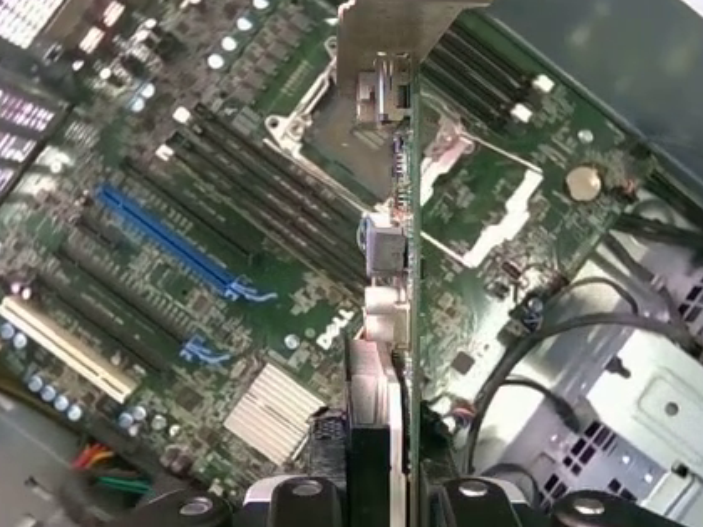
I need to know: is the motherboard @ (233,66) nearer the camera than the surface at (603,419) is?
Nope.
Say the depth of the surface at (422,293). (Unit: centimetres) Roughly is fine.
38 centimetres.
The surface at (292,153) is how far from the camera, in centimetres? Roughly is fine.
Approximately 37 centimetres.
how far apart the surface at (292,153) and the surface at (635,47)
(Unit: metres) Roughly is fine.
About 0.18 metres.
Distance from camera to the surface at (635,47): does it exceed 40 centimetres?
Nope.
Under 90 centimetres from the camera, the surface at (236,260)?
Yep.
